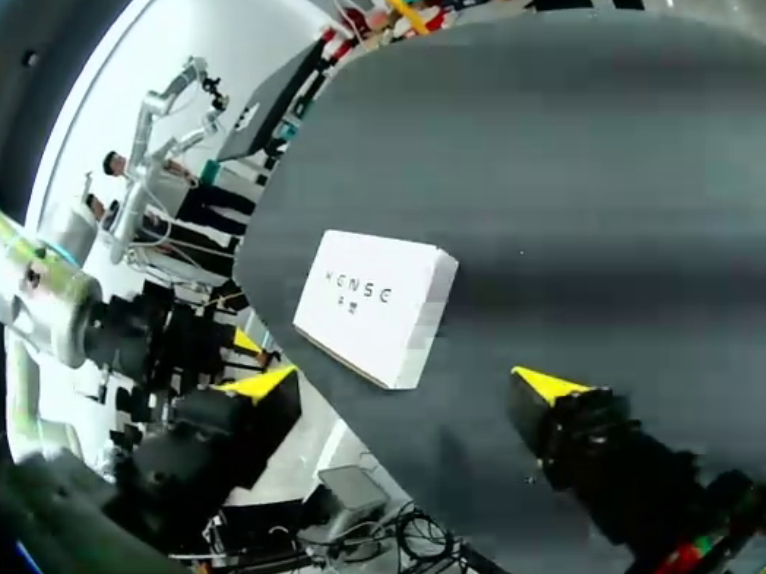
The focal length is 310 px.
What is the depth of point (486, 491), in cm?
21.4
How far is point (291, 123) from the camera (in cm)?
234.3
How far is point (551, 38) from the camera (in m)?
0.328
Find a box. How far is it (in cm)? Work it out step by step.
Location: (374, 307)
Edge pixels: (349, 367), (396, 238)
Size in pixels = sqrt((396 - 349)^2 + (367 - 238)^2) = 137 px
True size: about 15.2 cm
Distance = focal length * true size / size in pixels = 310 * 15.2 / 137 = 34.4 cm
